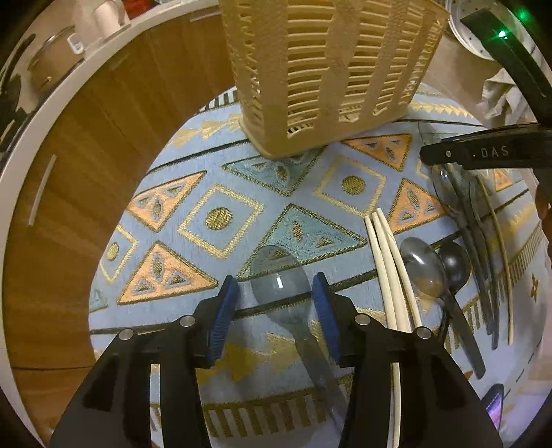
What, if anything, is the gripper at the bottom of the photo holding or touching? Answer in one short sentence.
A dark, shiny spoon is between its two black fingers, but it's not clear whether they are touching it.

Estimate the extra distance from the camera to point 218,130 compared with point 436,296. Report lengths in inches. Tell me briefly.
Around 2.3 in deeper.

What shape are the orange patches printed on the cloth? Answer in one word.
Triangle

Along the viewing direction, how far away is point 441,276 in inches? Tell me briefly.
4.8 in, roughly.

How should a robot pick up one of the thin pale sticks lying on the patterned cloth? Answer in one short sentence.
Close the fingers gently across the middle of a single stick and lift it straight up without dragging the cloth.

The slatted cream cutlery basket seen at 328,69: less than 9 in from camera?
yes

